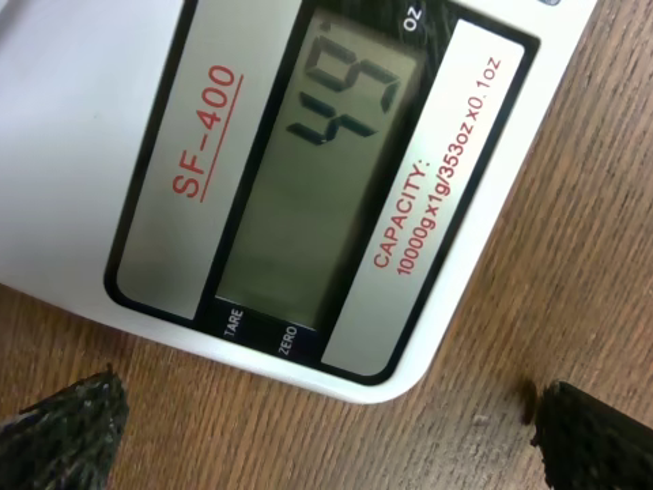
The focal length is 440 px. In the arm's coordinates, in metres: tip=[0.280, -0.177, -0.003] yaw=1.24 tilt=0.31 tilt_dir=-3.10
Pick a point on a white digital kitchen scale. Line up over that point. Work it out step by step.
White digital kitchen scale: at (227, 181)
Spot straight below the gripper: (338, 386)
Error right in the image ≈ -0.017 m
Error up in the image ≈ 0.047 m
Image right, in the arm's axes = (cos(yaw), sin(yaw)) = (cos(1.24), sin(1.24)) = (0.325, 0.946)
Image up, in the arm's axes = (-sin(yaw), cos(yaw)) = (-0.946, 0.325)
Move = error right × image right + error up × image up = -0.017 × (0.325, 0.946) + 0.047 × (-0.946, 0.325) = (-0.050, -0.001) m
Target = tip + move = (0.280, -0.177) + (-0.050, -0.001) = (0.230, -0.178) m
Distance to move = √((-0.050)² + (-0.001)²) = 0.050 m
Lined up before moving (within 0.02 m)? 0.050 ≥ 0.02, so no
